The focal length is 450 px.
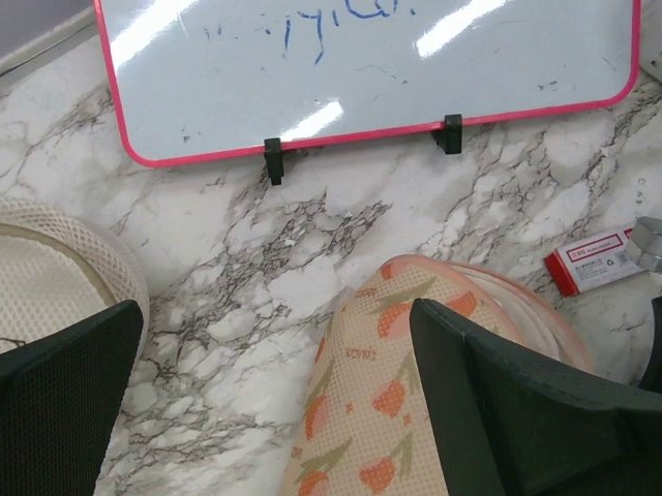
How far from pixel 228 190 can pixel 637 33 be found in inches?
13.83

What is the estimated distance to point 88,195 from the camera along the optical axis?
392mm

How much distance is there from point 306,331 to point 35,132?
325 mm

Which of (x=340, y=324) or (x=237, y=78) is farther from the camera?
(x=237, y=78)

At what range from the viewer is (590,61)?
0.371 metres

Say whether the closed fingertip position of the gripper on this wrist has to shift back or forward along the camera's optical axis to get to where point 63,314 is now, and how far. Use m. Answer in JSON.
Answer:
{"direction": "forward", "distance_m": 0.122}

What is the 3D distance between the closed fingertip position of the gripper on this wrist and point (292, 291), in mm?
219

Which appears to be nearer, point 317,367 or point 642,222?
point 642,222

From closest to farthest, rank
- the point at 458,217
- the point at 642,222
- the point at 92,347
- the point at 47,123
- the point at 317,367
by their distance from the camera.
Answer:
the point at 92,347 → the point at 642,222 → the point at 317,367 → the point at 458,217 → the point at 47,123

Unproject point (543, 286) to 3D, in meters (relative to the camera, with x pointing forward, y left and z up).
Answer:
(0.366, -0.167, -0.031)

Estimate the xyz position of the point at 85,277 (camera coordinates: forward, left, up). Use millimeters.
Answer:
(268, 154, -18)

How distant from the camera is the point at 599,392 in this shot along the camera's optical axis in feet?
0.248

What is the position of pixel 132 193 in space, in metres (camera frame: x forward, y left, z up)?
(0.392, 0.179, 0.049)

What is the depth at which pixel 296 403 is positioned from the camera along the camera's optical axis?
13.44 inches

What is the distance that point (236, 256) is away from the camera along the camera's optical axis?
37.5cm

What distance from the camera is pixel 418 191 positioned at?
1.275 feet

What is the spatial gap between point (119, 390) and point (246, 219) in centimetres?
26.7

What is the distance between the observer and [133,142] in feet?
1.164

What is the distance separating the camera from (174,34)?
0.341 m

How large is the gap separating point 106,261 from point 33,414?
24.4 centimetres

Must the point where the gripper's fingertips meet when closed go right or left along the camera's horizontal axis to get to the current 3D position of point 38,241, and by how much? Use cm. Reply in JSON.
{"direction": "left", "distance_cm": 16.0}

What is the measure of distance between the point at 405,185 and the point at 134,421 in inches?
11.54

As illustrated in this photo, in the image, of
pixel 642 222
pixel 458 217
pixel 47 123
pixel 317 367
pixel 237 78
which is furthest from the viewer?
pixel 47 123

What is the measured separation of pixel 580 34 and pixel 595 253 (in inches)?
6.78

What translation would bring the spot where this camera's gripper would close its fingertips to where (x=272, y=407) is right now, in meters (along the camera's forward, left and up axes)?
(0.193, 0.027, -0.103)

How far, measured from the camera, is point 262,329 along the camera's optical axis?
357 millimetres

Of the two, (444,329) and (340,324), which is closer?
(444,329)
